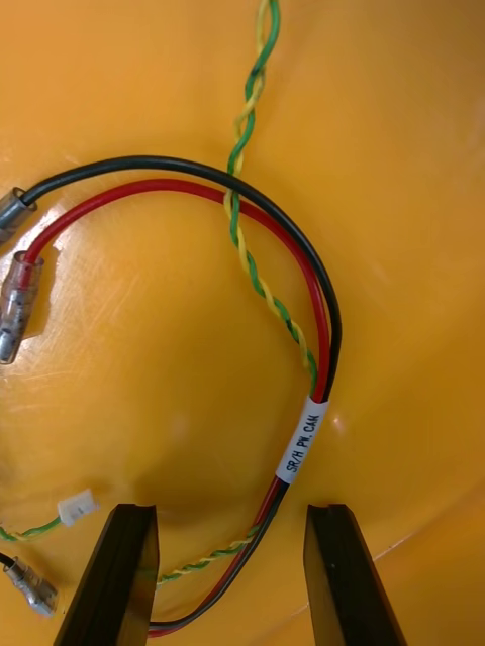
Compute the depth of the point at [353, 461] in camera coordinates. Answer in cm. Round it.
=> 9 cm
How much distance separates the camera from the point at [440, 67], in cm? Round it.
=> 6 cm
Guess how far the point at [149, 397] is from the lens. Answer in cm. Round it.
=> 9 cm
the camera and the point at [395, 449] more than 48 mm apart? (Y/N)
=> Y
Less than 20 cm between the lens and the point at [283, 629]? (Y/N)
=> Y
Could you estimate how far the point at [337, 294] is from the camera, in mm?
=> 76 mm
